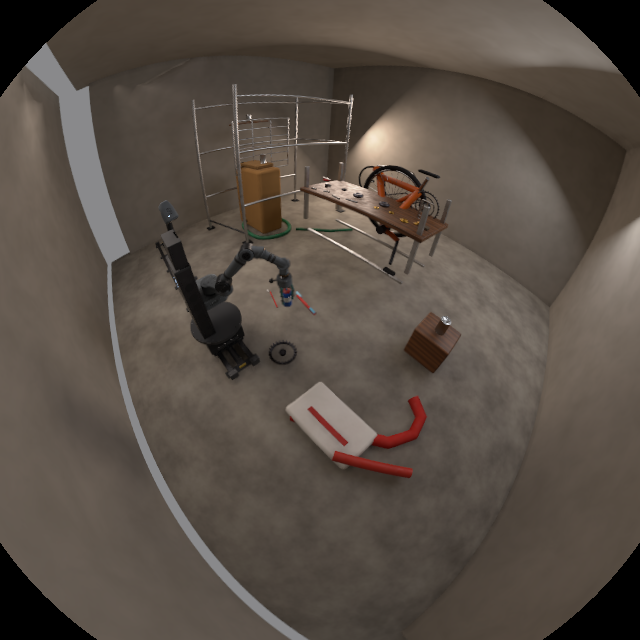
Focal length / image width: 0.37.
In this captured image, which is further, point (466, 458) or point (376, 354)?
point (376, 354)

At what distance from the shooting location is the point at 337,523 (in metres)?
1.037

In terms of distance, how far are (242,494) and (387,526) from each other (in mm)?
925

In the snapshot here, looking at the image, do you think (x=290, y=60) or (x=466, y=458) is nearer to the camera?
(x=466, y=458)

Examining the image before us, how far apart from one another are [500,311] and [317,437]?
2654 mm

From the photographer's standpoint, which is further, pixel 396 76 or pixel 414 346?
pixel 396 76

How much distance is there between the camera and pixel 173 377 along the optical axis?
5.336ft

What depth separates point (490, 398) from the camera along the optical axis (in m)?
1.604

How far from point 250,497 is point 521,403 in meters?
2.389

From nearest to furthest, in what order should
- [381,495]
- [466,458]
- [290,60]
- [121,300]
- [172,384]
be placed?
1. [381,495]
2. [466,458]
3. [172,384]
4. [121,300]
5. [290,60]

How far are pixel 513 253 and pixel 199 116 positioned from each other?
5371 millimetres

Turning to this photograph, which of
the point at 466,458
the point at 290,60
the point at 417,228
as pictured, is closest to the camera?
the point at 466,458

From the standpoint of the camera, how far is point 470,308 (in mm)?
2357

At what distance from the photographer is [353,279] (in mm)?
2547

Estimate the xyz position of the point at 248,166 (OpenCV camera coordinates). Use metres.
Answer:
(-0.965, -2.073, 2.604)

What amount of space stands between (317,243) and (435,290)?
1633mm

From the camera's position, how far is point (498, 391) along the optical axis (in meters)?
1.645

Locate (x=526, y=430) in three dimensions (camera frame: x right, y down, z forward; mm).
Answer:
(1851, 990, 1358)

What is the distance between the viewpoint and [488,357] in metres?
1.899

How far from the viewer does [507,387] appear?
166.6 cm

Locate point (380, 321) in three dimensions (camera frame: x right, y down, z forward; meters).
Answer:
(0.566, 0.014, 2.148)

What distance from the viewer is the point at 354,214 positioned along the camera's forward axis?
382.4 cm

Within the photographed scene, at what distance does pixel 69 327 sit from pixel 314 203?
4.207 metres
